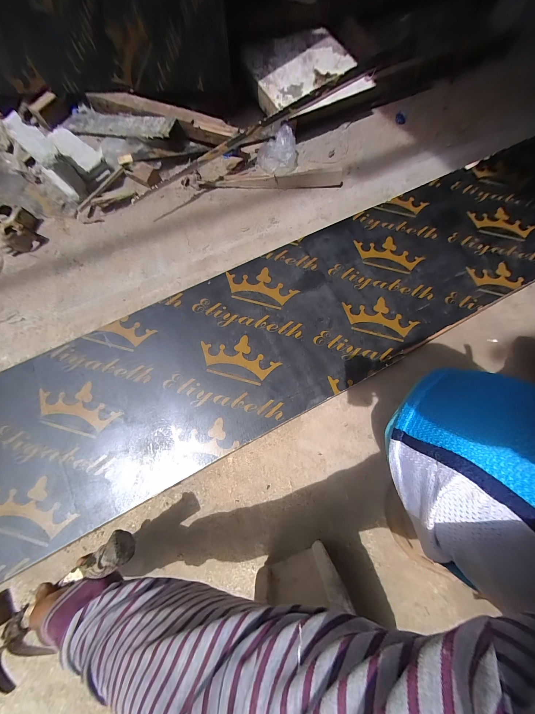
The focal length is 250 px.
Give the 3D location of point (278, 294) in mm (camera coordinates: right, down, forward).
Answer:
(24, -144, 566)

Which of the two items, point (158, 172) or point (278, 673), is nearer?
point (278, 673)

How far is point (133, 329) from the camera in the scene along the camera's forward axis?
52.6 cm

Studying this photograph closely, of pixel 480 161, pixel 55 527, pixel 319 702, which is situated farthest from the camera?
pixel 480 161

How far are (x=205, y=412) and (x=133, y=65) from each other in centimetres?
99.0

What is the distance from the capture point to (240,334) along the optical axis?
53.4 centimetres

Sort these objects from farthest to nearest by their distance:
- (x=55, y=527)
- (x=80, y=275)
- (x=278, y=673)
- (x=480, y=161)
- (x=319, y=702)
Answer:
1. (x=480, y=161)
2. (x=80, y=275)
3. (x=55, y=527)
4. (x=278, y=673)
5. (x=319, y=702)

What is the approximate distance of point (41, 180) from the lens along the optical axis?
2.348ft

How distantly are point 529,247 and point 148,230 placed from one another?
3.291 feet

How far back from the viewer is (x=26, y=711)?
38.6cm

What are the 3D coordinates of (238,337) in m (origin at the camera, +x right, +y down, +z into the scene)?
(-0.062, -0.043, 0.532)

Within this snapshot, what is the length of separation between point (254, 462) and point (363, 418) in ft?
0.821

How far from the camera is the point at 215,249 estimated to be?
2.192 feet

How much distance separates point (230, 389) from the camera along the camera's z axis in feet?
1.631

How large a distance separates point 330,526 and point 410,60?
1.552 m

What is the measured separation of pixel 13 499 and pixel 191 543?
0.319m

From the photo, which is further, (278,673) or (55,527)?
(55,527)

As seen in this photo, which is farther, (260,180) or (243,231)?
(260,180)

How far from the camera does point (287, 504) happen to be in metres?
0.480

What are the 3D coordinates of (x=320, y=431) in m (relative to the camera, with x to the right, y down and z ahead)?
(0.112, 0.159, 0.524)

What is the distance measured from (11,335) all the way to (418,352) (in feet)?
3.162

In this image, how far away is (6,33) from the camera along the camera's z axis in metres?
0.619

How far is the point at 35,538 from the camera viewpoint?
0.415 meters
